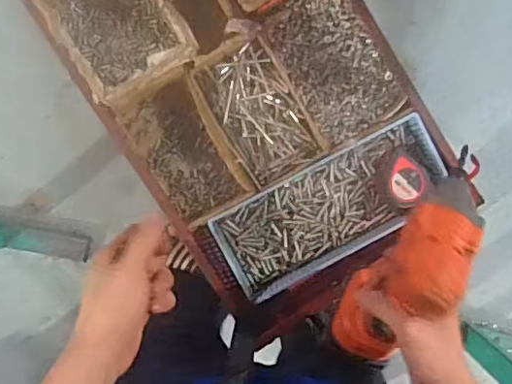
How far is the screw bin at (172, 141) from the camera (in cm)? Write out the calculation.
Opposite edges: (150, 96), (213, 212)
Physical span: about 16.8 cm
Apparent span = sqrt((213 - 150)^2 + (212 - 96)^2) = 132 px
Focal length: about 550 px
Distance = focal length * physical span / apparent span = 550 * 16.8 / 132 = 70.0 cm
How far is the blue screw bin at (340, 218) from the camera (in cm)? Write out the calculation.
Opposite edges: (228, 265), (437, 152)
Physical span: about 30.8 cm
Apparent span = sqrt((437 - 228)^2 + (265 - 152)^2) = 238 px
Distance = focal length * physical span / apparent span = 550 * 30.8 / 238 = 71.2 cm
